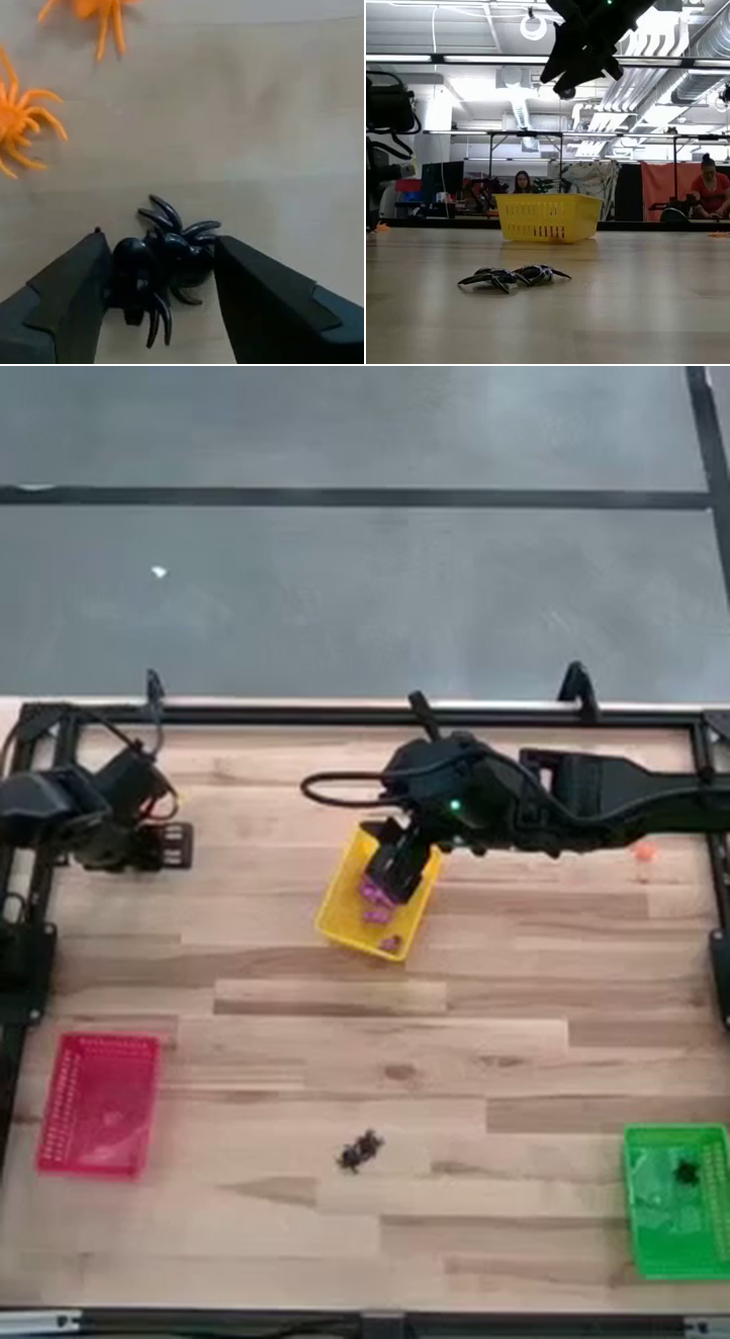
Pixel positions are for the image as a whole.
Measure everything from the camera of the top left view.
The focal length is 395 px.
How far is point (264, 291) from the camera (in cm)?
7.5
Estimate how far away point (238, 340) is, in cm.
8.8
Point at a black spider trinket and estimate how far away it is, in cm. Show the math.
Location: (165, 261)
Edges: (137, 325), (180, 220)
Size in the image = sqrt((180 - 137)^2 + (325 - 220)^2) = 113 px
Actual size ≈ 3.1 cm
Distance from the camera = focal length * actual size / size in the image = 395 * 3.1 / 113 = 10.8 cm
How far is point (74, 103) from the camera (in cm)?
10.0
